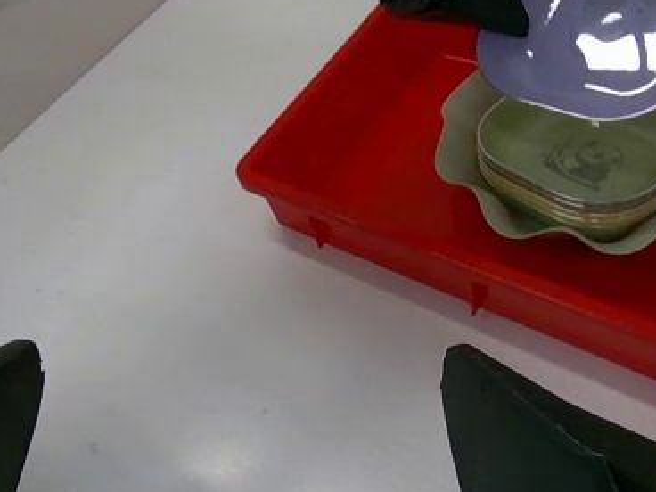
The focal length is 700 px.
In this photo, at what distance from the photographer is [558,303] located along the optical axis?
0.45 metres

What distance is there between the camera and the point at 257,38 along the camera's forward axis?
2.703 feet

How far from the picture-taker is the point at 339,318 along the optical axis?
564 millimetres

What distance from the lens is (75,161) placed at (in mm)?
758

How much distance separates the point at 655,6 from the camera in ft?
1.50

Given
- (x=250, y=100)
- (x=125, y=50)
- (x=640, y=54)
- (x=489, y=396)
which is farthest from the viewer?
(x=125, y=50)

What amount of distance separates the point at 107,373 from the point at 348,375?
0.677 ft

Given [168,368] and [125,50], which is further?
[125,50]

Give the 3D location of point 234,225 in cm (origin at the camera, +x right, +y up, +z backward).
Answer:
(-8.8, 1.9, -64.8)

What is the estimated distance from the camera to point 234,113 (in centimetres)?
74.8

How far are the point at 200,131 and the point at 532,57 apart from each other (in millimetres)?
374

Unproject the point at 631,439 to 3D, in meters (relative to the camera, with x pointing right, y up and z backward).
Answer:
(0.040, -0.026, -0.096)

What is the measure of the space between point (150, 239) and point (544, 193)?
35.6cm

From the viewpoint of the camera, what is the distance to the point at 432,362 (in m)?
0.52

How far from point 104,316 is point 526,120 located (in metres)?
0.40

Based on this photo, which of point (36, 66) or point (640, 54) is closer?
point (640, 54)

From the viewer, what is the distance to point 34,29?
78.8 cm

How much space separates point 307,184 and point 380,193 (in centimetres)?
6.6

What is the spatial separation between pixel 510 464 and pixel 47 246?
655 mm

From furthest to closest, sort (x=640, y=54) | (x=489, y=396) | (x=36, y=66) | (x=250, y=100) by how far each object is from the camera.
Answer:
(x=36, y=66)
(x=250, y=100)
(x=640, y=54)
(x=489, y=396)

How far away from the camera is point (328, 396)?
524mm

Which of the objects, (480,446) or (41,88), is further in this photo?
(41,88)

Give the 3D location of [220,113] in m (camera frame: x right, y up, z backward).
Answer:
(-0.118, 0.143, -0.754)
